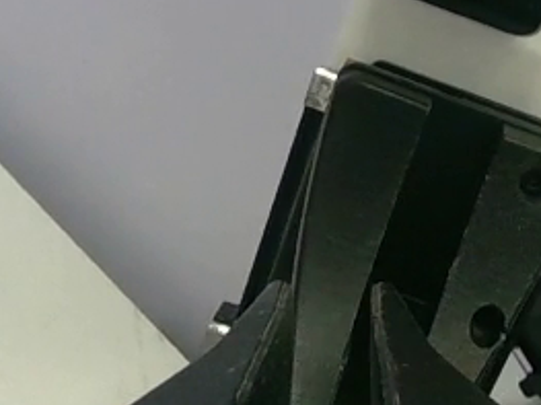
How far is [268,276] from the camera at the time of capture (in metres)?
0.196

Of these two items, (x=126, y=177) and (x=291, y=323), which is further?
(x=126, y=177)

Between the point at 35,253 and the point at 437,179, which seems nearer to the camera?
the point at 437,179

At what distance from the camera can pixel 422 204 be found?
180 mm

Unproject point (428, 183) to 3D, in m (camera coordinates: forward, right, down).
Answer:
(0.180, 0.036, -0.004)

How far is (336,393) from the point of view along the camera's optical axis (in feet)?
0.572

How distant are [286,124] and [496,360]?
66.3 centimetres

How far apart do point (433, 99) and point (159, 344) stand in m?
0.722

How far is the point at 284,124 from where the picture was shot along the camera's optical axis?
0.826 m

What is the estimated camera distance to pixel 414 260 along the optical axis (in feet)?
0.594

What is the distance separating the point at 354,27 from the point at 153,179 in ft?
2.288

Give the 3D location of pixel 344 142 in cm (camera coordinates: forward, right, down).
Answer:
(17.5, 1.6, -1.3)

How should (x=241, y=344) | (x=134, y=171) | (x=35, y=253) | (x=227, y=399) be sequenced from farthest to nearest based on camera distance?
(x=134, y=171) → (x=35, y=253) → (x=241, y=344) → (x=227, y=399)

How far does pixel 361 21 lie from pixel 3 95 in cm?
75.9

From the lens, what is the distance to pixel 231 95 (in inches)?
32.66

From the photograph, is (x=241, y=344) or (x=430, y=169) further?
(x=430, y=169)

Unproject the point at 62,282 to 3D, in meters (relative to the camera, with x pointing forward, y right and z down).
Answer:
(0.811, -0.200, 0.078)

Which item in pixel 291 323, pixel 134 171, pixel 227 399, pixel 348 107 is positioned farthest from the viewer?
pixel 134 171

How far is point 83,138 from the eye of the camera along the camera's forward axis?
2.884 feet

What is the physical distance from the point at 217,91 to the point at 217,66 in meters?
0.025

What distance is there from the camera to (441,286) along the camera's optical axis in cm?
17.8

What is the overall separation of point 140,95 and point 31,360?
291 millimetres

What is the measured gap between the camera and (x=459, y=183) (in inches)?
7.01
